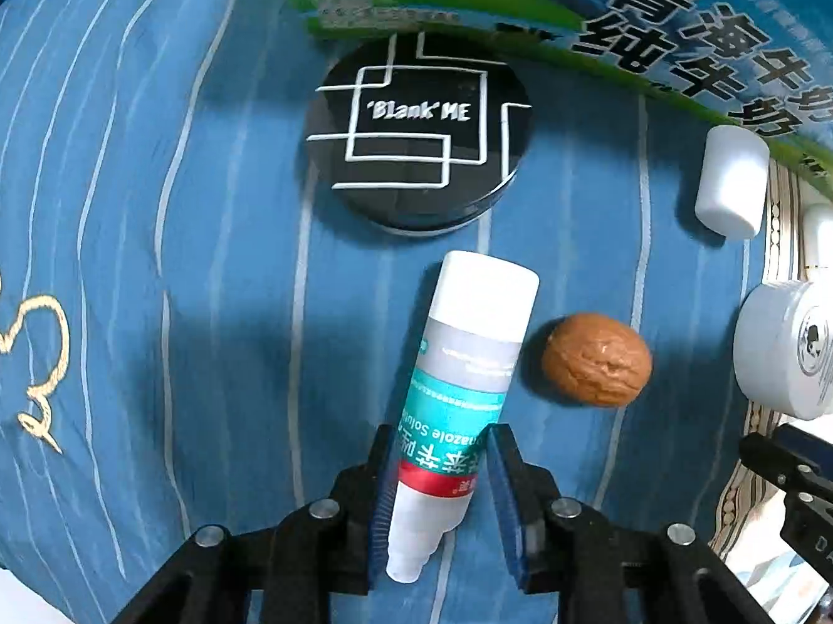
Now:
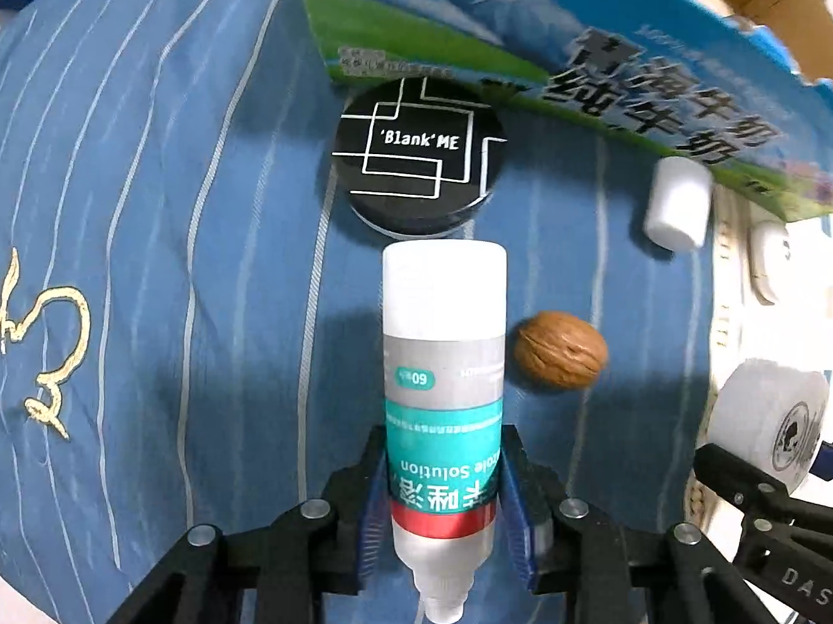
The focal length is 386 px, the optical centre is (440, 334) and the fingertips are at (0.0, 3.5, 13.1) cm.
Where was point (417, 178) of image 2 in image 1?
[419, 161]
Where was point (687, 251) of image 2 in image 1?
[741, 237]
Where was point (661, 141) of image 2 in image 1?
[713, 106]
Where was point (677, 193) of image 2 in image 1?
[733, 170]
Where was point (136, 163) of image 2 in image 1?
[102, 158]
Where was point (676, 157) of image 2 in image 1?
[730, 126]
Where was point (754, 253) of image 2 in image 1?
[807, 240]
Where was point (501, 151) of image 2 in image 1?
[525, 119]
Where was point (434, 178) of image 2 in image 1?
[440, 159]
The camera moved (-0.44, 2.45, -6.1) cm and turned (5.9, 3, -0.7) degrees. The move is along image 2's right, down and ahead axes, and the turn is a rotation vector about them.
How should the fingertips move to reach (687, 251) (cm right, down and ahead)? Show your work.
In image 1: (741, 237)
Lens distortion: too large to triangulate
Depth ≈ 16.2 cm
Right of the camera ≈ 12.4 cm
Down from the camera ≈ -4.2 cm
Offset = (right, down, depth) - fingertips = (12.4, -4.2, 16.2) - (0.0, 3.5, 13.1) = (12.4, -7.7, 3.1) cm
Between the fingers? no
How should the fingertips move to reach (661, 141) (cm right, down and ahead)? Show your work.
In image 1: (713, 106)
Lens distortion: too large to triangulate
Depth ≈ 15.7 cm
Right of the camera ≈ 11.4 cm
Down from the camera ≈ -9.9 cm
Offset = (right, down, depth) - fingertips = (11.4, -9.9, 15.7) - (0.0, 3.5, 13.1) = (11.4, -13.4, 2.6) cm
Between the fingers? no
